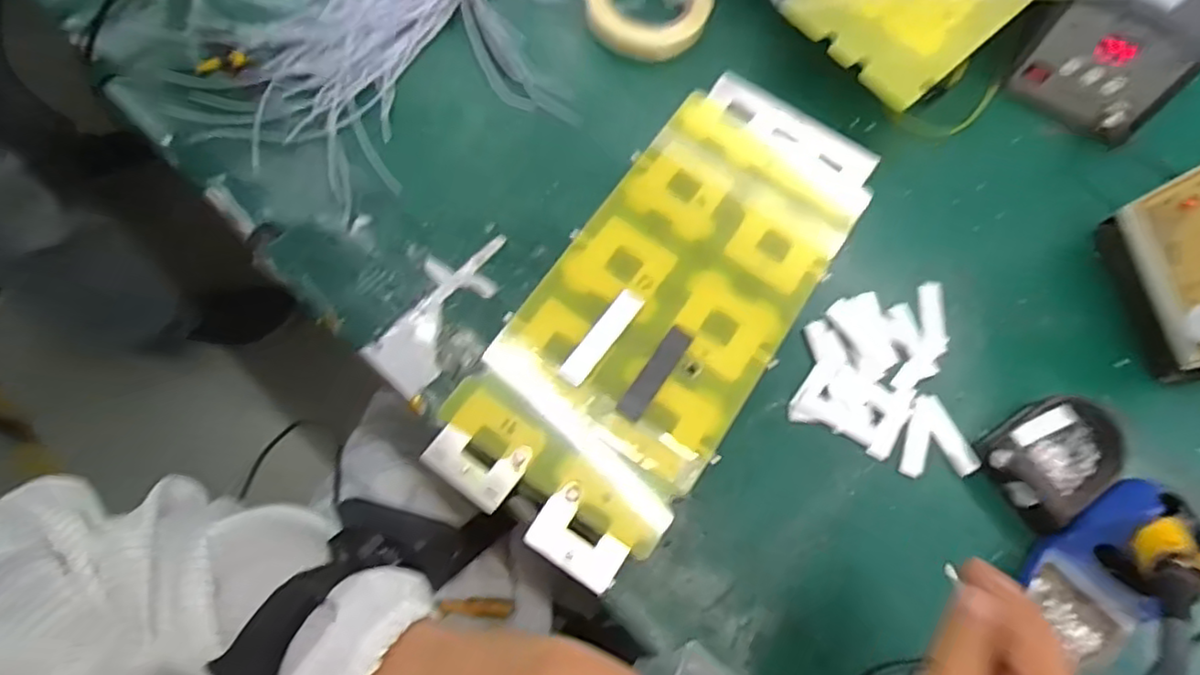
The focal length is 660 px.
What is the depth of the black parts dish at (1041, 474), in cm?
51.5
